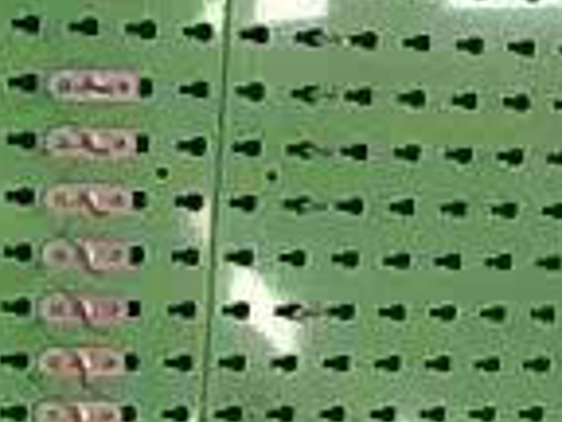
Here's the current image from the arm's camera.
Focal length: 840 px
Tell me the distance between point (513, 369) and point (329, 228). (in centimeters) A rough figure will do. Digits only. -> 23
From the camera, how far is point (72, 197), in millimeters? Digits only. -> 721
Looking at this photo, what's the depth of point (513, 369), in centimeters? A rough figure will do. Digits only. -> 88
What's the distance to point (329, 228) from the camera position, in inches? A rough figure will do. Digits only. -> 31
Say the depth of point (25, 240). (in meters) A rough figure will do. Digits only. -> 0.71
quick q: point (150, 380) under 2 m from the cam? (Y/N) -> Y
